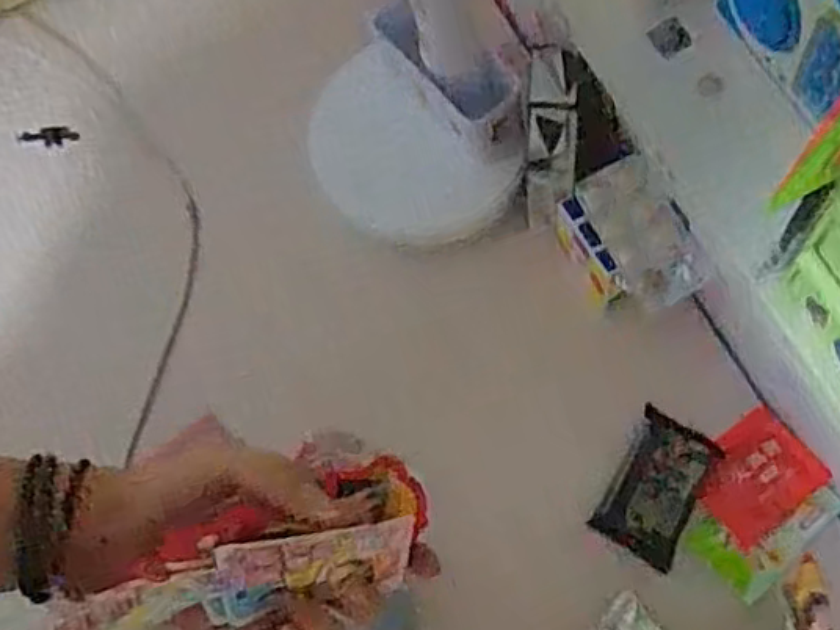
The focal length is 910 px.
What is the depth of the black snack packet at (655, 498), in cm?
53.6
